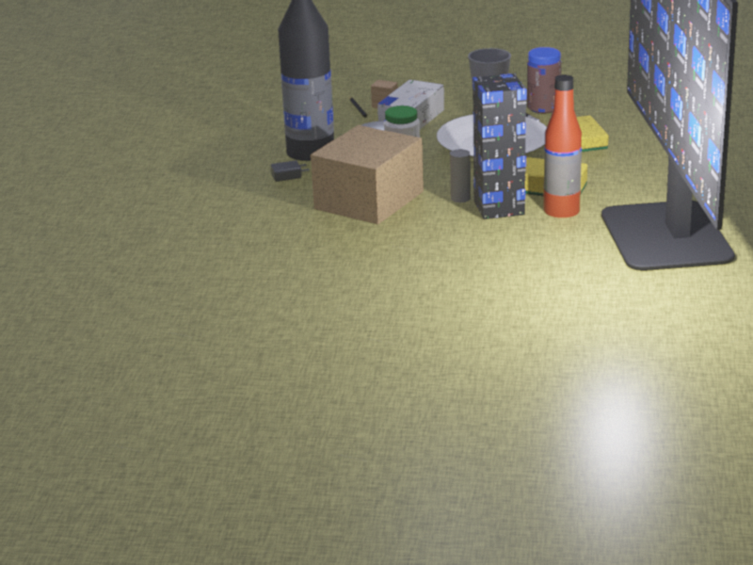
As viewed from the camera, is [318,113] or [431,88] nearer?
[318,113]

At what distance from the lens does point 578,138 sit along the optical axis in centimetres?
256.4

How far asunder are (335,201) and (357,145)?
0.10m

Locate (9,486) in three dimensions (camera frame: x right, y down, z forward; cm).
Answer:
(-45.7, 25.4, 200.4)

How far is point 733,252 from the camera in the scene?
2466 mm

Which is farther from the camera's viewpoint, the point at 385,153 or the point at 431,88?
the point at 431,88

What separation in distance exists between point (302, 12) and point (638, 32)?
57.5 centimetres

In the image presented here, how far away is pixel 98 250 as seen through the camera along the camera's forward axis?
8.463 feet

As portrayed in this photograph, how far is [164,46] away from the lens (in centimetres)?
342.9

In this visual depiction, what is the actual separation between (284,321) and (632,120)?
0.94 metres

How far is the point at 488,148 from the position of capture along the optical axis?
256.6 cm

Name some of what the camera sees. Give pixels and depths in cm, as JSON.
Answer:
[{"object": "box", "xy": [499, 145], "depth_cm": 256.7}, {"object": "plug", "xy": [287, 170], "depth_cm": 278.0}]

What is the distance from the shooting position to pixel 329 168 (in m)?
2.63

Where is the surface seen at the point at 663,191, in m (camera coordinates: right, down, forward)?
(0.481, -0.152, 2.694)

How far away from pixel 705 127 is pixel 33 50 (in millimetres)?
1705

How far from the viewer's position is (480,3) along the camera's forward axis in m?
3.61

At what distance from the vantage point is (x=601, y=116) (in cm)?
299.5

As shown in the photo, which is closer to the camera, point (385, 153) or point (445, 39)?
point (385, 153)
